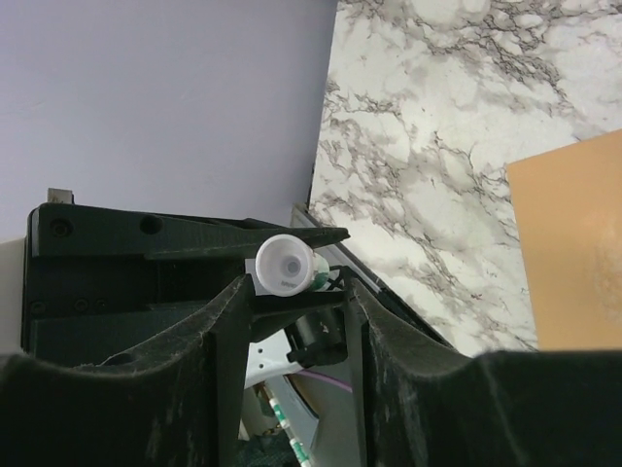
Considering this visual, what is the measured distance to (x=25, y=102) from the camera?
1.562 ft

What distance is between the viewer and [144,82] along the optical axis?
1.738ft

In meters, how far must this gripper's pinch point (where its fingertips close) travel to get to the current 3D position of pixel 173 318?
0.052

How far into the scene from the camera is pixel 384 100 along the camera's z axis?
49.4 cm

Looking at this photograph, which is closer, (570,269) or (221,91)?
(570,269)

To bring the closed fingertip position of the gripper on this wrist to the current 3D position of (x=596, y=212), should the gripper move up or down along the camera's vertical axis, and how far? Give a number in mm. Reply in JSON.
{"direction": "up", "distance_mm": 38}

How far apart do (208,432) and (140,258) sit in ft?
0.347

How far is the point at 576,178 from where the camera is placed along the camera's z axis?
304mm

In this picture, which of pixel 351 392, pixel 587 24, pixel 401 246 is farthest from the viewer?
pixel 401 246

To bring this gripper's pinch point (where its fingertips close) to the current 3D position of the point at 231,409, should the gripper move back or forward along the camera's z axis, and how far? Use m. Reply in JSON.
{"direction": "back", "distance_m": 0.056}

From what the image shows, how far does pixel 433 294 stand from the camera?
465mm

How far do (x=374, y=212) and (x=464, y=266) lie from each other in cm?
16.2

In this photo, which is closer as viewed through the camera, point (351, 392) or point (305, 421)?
point (351, 392)

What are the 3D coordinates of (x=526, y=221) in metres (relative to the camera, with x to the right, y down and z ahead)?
(0.194, -0.014, 0.346)

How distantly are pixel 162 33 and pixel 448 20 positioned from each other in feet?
1.209

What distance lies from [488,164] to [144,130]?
0.470 meters

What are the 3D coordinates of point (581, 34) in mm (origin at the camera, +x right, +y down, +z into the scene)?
(206, -155, 291)

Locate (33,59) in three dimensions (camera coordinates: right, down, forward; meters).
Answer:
(-0.343, -0.215, 0.460)

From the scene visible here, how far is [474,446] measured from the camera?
0.029 m

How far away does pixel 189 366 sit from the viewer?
0.226ft

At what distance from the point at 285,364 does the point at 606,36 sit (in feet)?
1.443

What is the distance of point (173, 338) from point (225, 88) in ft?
1.867

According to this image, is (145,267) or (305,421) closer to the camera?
(145,267)

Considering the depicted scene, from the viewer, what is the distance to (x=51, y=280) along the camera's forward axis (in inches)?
5.80

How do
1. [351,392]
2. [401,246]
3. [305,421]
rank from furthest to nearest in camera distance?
[305,421] > [401,246] > [351,392]

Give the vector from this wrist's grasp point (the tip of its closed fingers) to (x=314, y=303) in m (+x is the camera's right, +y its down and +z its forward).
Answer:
(0.006, 0.008, 0.005)

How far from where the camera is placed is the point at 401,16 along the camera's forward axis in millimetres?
447
